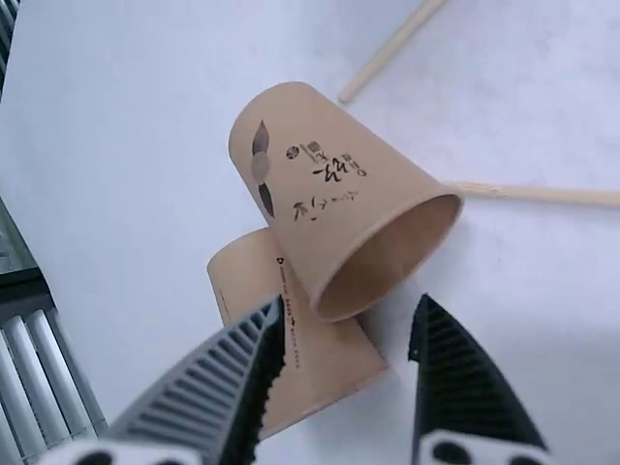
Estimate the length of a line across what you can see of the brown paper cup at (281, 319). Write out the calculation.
Real span ≈ 7.9 cm
Edges: (239, 238), (326, 405)
Span in pixels = sqrt((326 - 239)^2 + (405 - 238)^2) = 188 px
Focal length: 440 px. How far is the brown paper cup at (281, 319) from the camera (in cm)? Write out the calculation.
Depth = focal length * real span / span in pixels = 440 * 7.9 / 188 = 18.5 cm
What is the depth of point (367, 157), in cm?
15.1
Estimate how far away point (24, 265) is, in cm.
51.9
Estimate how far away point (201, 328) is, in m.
0.30
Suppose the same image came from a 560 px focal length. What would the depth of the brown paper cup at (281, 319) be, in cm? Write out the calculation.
Depth = focal length * real span / span in pixels = 560 * 7.9 / 188 = 23.5 cm
